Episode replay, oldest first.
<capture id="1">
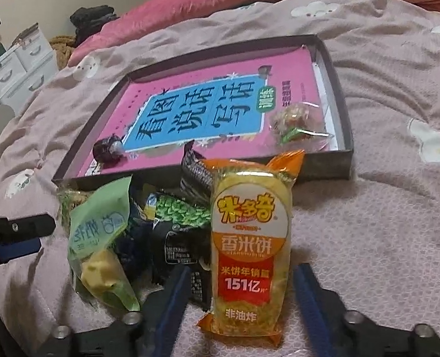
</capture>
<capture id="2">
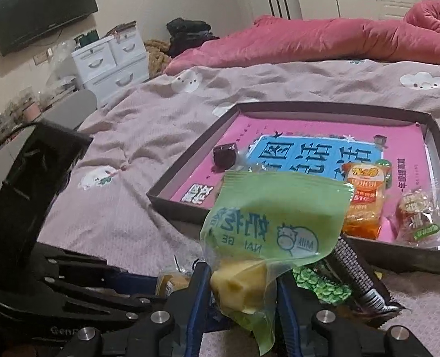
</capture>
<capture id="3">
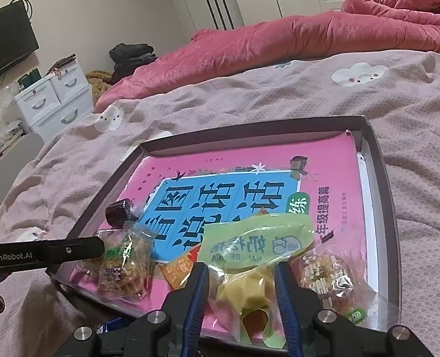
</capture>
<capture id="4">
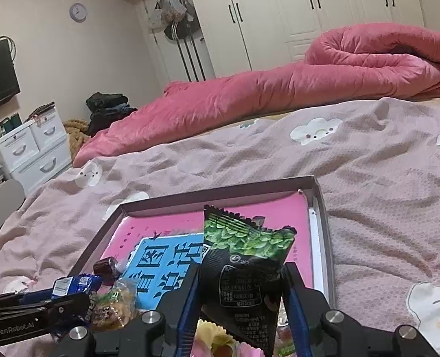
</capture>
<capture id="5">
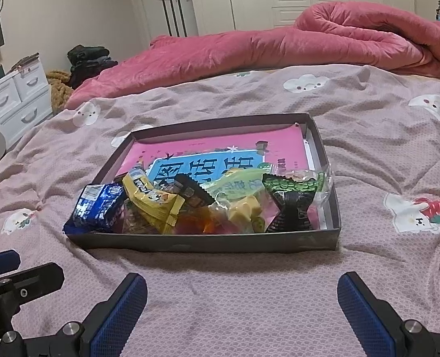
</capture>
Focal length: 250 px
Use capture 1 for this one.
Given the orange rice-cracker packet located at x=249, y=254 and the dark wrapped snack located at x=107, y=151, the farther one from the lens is the dark wrapped snack.
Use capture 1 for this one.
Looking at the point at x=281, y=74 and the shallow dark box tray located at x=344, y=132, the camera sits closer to the shallow dark box tray located at x=344, y=132.
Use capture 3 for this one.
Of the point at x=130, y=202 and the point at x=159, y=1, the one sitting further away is the point at x=159, y=1.
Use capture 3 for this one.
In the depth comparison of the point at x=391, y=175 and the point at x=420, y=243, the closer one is the point at x=420, y=243.
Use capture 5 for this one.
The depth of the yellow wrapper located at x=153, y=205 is 221 millimeters.
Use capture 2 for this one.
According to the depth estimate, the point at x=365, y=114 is 297 millimeters from the camera.
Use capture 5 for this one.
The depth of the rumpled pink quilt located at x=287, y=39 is 688 millimeters.
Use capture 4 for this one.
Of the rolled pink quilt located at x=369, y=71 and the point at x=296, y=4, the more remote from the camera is the point at x=296, y=4.
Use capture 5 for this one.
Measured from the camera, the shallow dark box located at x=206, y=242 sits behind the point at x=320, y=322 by 62 millimeters.
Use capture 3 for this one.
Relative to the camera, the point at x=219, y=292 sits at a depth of 136 millimeters.
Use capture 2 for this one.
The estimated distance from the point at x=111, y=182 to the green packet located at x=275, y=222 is 331 millimeters.
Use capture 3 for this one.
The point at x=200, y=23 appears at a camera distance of 2959 millimeters.
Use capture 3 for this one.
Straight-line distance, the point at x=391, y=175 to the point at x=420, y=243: 74 millimeters.
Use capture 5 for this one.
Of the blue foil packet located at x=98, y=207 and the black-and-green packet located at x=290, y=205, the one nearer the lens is the black-and-green packet.
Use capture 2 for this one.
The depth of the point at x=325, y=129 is 320 millimeters.
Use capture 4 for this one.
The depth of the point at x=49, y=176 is 1364 millimeters.
